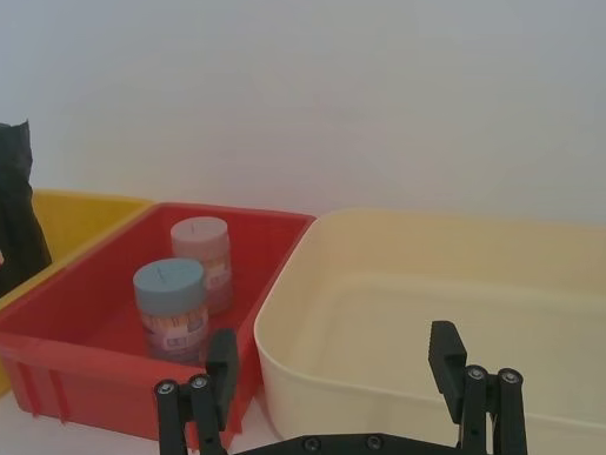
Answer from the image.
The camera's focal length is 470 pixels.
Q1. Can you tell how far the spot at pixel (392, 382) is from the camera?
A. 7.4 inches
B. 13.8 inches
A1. B.

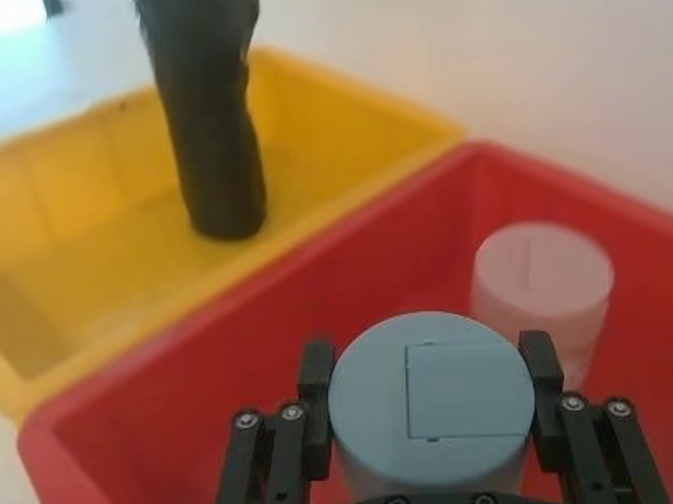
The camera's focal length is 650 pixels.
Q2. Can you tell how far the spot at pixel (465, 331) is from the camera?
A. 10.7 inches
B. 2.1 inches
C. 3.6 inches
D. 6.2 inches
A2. D.

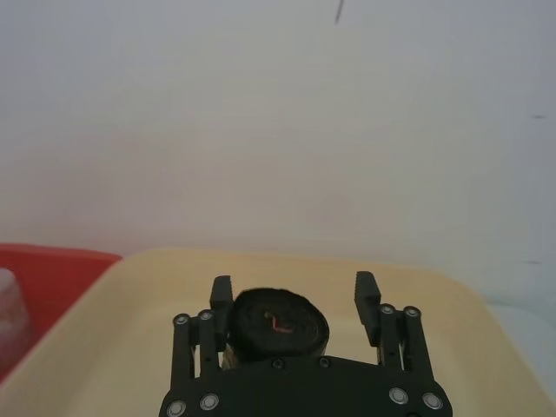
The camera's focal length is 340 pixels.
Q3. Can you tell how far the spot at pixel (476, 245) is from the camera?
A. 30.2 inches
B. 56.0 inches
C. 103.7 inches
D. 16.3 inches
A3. D.

